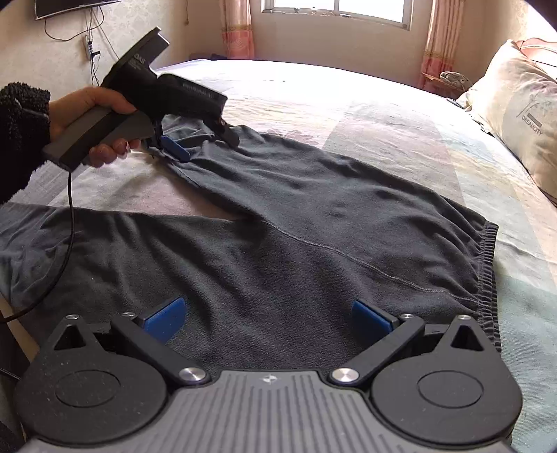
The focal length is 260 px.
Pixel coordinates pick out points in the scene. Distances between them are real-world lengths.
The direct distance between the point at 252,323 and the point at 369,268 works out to 10.8 cm.
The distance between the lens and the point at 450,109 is 80.7 cm.
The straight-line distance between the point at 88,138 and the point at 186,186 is 13.9 cm.
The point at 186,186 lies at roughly 31.2 cm from the camera.
